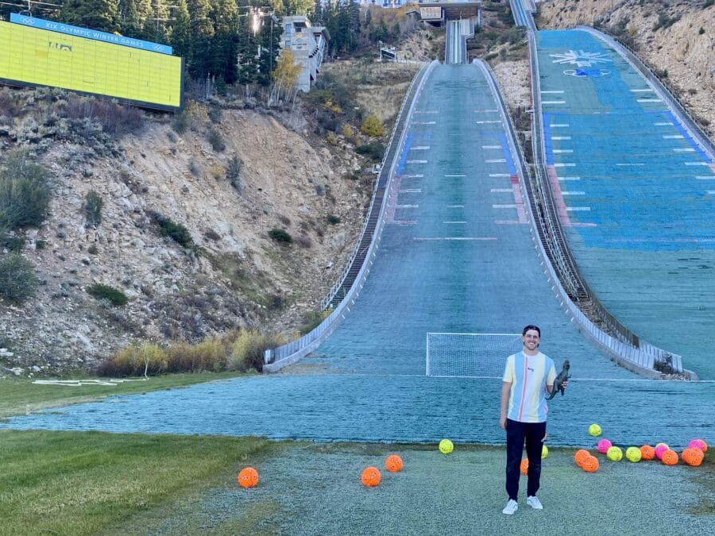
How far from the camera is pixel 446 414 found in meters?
14.0

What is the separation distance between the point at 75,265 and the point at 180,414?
17530 millimetres

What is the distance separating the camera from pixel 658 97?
5889 centimetres

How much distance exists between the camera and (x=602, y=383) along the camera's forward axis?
1922cm

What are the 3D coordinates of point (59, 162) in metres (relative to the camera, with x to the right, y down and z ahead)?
(-13.13, -4.68, 34.59)

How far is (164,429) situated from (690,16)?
7031 cm

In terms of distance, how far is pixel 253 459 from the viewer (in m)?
9.80

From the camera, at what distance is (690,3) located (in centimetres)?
7361

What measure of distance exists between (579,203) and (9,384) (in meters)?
32.9

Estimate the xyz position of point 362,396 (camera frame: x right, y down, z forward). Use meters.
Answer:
(0.12, 2.79, 16.60)

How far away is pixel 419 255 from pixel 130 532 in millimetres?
31511

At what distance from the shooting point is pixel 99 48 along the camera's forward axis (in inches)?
1617

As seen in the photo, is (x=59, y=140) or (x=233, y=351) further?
(x=59, y=140)

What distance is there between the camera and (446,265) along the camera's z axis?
35974 mm

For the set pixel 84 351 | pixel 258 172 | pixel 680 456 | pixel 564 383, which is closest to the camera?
pixel 564 383

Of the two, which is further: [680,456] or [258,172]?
[258,172]

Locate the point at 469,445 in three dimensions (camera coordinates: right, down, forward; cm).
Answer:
(165, 261, 1117)

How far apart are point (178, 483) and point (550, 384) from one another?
13.5ft

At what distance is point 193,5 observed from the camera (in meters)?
67.4

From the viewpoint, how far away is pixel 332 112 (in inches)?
2310

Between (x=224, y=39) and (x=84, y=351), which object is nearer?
(x=84, y=351)

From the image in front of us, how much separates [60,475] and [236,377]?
1254cm

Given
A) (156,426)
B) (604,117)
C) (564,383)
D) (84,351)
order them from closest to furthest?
(564,383) → (156,426) → (84,351) → (604,117)
